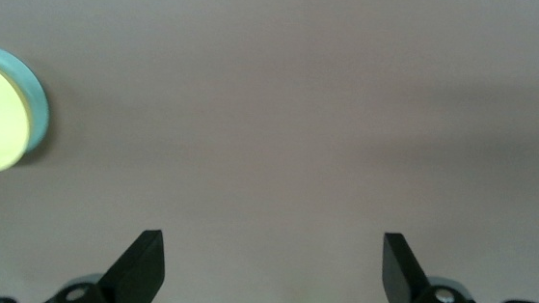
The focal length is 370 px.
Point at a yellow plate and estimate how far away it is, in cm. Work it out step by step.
Pixel: (9, 107)
Edge pixels: (10, 80), (10, 166)
Apparent size = 166 − 80 = 86 px
True size ≈ 13.2 cm
Depth = focal length × true size ÷ apparent size = 370 × 13.2 ÷ 86 = 56.8 cm
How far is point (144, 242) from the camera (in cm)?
13.5
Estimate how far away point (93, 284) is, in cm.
11.2
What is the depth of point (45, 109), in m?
0.582
